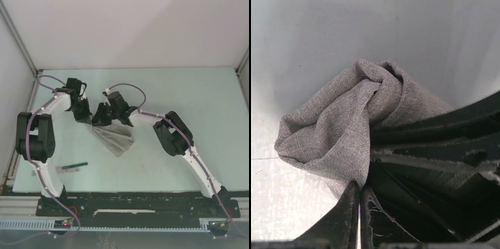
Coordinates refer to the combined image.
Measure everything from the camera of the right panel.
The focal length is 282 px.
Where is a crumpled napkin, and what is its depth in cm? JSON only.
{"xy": [341, 128], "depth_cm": 13.6}
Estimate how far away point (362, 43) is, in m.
0.14
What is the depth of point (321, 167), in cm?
13.5
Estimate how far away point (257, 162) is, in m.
0.17
